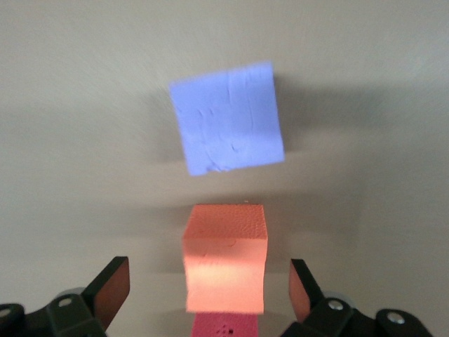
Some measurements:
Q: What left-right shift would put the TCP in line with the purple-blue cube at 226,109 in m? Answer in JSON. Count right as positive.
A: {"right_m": 0.010}
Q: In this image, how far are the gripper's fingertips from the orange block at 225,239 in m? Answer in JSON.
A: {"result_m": 0.027}
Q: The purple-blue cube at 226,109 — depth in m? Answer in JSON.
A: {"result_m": 0.159}
